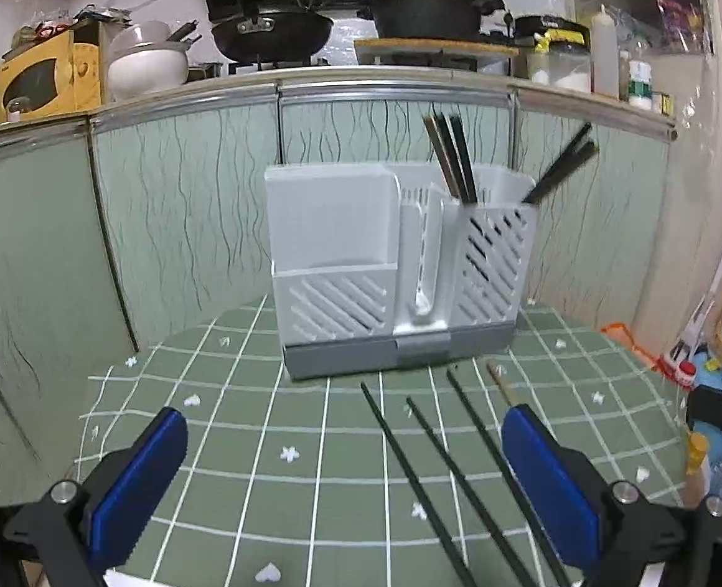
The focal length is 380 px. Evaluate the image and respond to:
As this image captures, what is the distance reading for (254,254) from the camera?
788mm

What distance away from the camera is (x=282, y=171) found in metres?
0.315

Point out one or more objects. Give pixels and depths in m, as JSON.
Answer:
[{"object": "green checked tablecloth", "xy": [243, 454], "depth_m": 0.270}, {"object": "white slotted utensil holder", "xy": [398, 273], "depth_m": 0.331}]

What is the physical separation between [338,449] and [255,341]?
0.179 m

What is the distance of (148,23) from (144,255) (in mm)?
550

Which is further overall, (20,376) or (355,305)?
(20,376)

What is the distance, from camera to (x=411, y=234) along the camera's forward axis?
1.035 ft

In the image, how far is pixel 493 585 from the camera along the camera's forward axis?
17.4cm

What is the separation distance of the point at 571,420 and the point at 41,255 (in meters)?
0.868

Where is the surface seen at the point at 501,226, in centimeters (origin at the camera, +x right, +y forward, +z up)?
(12.4, 31.9, 5.9)

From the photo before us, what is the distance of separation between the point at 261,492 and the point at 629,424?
0.332 m

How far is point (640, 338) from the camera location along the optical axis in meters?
0.821

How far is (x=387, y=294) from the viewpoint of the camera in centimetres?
33.1

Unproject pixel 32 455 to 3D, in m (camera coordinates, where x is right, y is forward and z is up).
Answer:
(-0.619, 0.473, -0.303)

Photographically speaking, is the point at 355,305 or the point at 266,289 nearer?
the point at 355,305

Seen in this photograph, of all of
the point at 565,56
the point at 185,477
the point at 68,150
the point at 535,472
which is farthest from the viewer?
the point at 565,56

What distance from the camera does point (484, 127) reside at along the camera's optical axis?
66.7 centimetres

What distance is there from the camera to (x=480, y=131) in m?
0.671
